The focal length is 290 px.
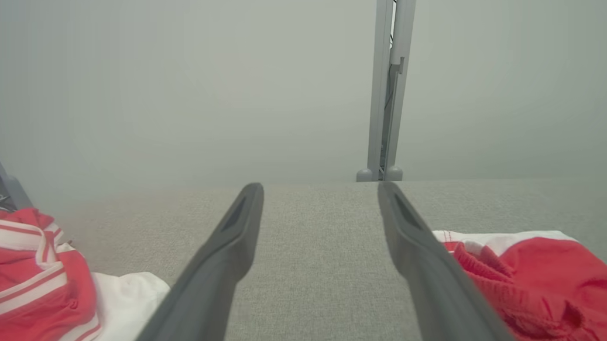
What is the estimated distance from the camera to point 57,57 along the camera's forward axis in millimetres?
635

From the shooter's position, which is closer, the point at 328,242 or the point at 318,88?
the point at 328,242

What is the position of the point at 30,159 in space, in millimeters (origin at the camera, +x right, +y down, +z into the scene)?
(-717, -28, 775)

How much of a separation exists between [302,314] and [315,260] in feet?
0.194

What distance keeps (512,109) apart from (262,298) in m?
0.685

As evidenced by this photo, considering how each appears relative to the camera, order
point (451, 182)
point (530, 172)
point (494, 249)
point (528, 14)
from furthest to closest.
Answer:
point (530, 172), point (528, 14), point (451, 182), point (494, 249)

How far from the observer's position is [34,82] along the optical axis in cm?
66.8

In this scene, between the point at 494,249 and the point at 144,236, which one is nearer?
the point at 494,249

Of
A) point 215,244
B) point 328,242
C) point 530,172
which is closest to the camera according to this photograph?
point 215,244

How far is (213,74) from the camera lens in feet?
2.064

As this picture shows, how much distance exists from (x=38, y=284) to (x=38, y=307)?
17 millimetres

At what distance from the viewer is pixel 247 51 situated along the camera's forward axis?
600 millimetres

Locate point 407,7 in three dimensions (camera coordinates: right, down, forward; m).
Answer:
(0.204, -0.321, 0.542)

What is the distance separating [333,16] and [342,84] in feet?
0.439

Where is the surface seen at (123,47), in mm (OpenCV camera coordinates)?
(-375, -258, 615)

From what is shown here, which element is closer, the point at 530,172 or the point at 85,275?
the point at 85,275

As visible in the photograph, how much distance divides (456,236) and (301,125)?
0.457 metres

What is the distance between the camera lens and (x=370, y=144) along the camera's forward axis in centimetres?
68.5

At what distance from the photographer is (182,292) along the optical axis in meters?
0.064

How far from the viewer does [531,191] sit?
1.216 ft

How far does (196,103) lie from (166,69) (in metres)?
0.092

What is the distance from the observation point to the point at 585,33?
529 millimetres

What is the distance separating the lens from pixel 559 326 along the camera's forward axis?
14.2 cm
